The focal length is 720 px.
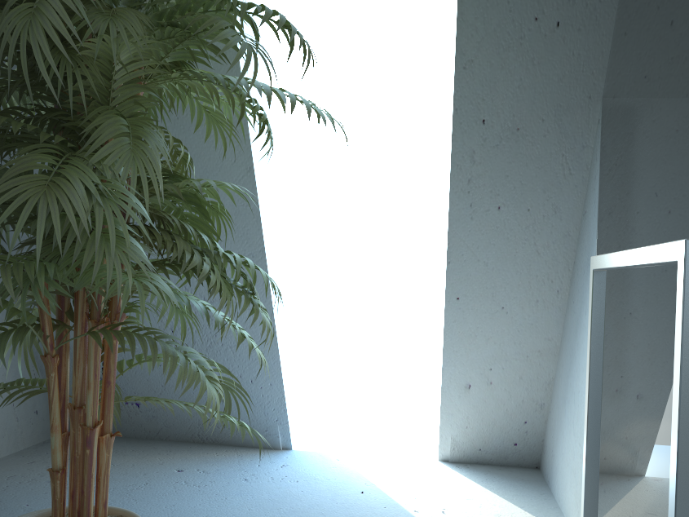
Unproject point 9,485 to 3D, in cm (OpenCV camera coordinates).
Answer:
(-121, 82, 258)

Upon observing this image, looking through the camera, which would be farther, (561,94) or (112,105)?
(561,94)

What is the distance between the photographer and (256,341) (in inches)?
116

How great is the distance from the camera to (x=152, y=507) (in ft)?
7.87

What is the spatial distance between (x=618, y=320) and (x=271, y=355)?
1.52 meters

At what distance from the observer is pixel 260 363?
5.22 ft

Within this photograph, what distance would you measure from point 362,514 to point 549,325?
0.97 meters

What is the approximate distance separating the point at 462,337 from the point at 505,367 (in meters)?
0.22

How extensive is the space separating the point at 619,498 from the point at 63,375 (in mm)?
1334

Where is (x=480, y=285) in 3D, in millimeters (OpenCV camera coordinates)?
(495, 100, 2634)

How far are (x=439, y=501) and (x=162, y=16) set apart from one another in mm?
1929

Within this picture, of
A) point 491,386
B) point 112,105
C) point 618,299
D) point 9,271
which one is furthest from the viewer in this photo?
point 491,386

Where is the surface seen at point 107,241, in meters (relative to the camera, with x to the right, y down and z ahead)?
(-0.36, -0.03, 1.10)

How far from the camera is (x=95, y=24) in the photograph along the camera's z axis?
3.86 feet

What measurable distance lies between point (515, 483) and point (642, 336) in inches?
56.9

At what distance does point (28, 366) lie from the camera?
1744 mm

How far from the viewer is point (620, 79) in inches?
76.9

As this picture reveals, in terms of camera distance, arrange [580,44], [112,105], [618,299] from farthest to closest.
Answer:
1. [580,44]
2. [618,299]
3. [112,105]

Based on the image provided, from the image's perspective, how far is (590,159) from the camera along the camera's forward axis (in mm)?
2299

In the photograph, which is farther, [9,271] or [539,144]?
[539,144]

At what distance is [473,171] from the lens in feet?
7.80

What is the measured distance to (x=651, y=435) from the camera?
1530 mm

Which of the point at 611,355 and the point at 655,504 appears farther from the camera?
the point at 611,355
